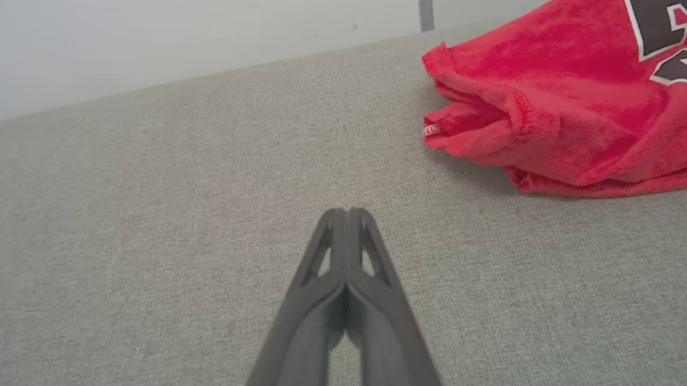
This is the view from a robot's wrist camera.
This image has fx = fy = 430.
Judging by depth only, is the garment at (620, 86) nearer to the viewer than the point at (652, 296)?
No.
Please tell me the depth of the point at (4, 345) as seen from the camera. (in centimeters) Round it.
23 centimeters or so.
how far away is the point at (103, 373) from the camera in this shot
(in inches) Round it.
I'd estimate 8 inches.
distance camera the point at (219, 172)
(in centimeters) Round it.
30 centimeters or so.
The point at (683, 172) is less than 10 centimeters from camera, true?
No.
